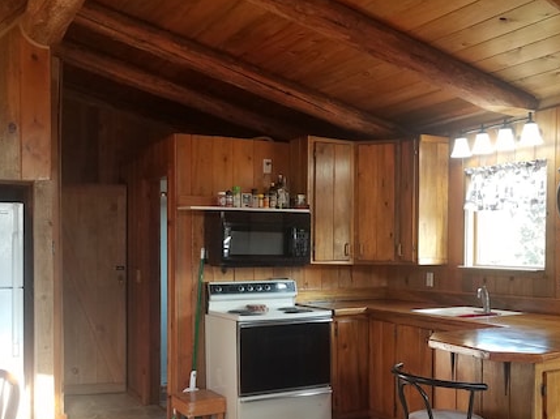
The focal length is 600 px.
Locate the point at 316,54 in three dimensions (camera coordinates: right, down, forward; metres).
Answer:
(0.24, -1.00, 3.95)

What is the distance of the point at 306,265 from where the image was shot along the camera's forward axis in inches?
192

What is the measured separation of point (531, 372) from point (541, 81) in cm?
195

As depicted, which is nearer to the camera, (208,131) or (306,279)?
(306,279)

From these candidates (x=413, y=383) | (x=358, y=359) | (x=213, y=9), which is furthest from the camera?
(x=358, y=359)

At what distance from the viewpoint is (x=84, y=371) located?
5.42 meters

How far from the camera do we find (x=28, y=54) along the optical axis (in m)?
3.84

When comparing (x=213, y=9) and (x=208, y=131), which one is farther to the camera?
(x=208, y=131)

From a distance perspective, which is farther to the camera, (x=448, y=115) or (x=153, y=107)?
(x=153, y=107)

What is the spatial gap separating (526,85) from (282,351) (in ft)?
7.66

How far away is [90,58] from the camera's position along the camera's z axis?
184 inches

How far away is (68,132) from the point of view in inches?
223

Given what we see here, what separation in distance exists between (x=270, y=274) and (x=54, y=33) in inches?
89.3

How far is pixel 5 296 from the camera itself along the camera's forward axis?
11.8 feet

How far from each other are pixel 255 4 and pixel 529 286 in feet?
8.13

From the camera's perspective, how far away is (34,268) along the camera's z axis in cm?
381

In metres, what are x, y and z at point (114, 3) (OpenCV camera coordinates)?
(-1.05, -1.30, 3.93)

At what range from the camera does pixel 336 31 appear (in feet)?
10.9

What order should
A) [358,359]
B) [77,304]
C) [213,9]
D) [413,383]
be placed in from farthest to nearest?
[77,304] → [358,359] → [213,9] → [413,383]

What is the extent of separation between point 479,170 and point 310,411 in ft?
6.90

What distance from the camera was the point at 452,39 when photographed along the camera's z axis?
11.1 ft

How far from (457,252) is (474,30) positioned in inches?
70.8

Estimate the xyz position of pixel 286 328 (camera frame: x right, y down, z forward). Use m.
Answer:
(0.05, 0.81, 4.08)
